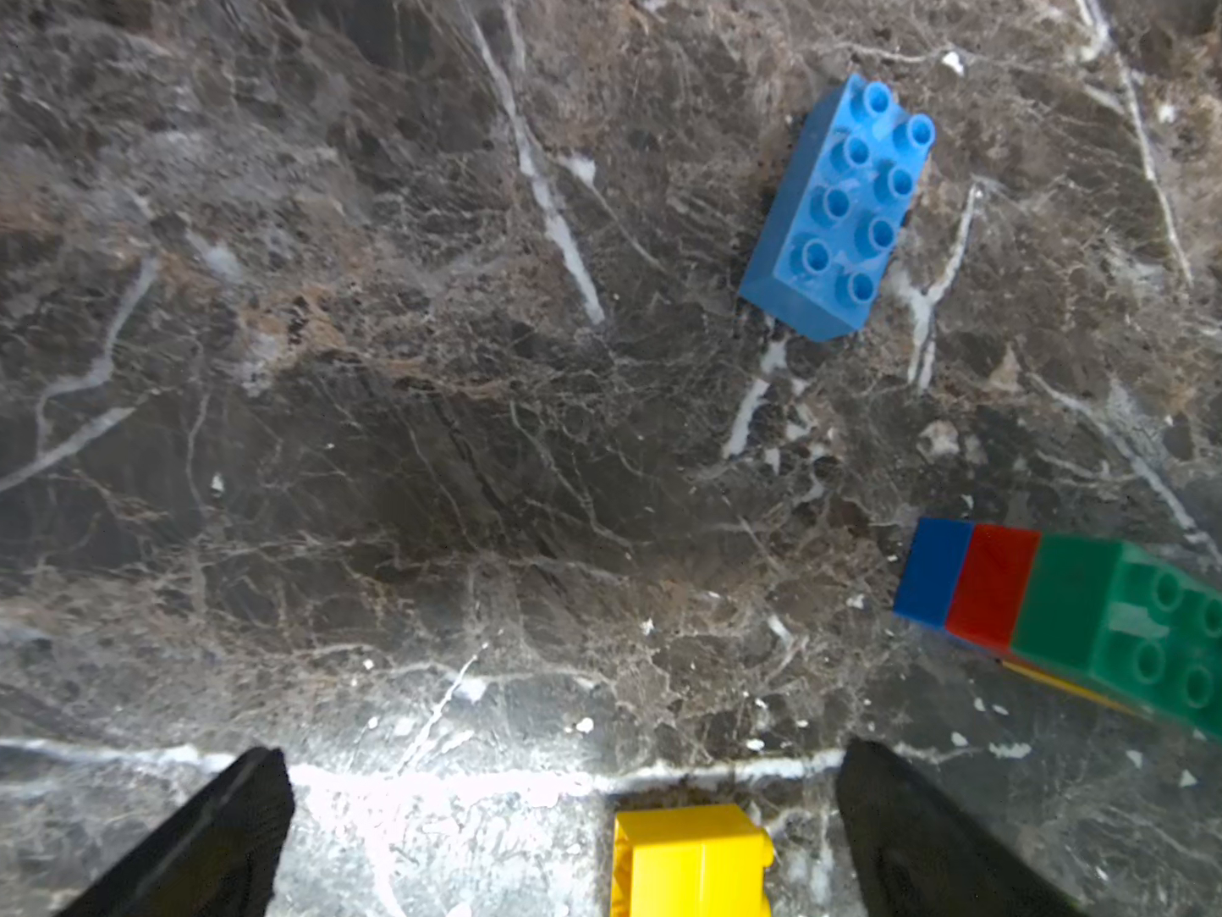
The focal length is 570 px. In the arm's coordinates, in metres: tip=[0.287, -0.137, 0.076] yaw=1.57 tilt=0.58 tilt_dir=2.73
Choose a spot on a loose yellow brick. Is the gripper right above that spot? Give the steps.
Loose yellow brick: pixel (689, 885)
Spot straight below the gripper: (497, 655)
Error right in the image: about 0.049 m
Error up in the image: about -0.056 m
Image right, in the arm's axes = (cos(yaw), sin(yaw)) = (cos(1.57), sin(1.57)) = (0.001, 1.000)
Image up, in the arm's axes = (-sin(yaw), cos(yaw)) = (-1.000, 0.001)
Move = error right * image right + error up * image up = 0.049 * (0.001, 1.000) + (-0.056) * (-1.000, 0.001) = (0.056, 0.049) m
New position = tip + move = (0.287, -0.137) + (0.056, 0.049) = (0.343, -0.088) m
Distance to move = sqrt(0.056^2 + 0.049^2) = 0.074 m
Lined up (within 0.02 m)? 0.074 >= 0.02, so no
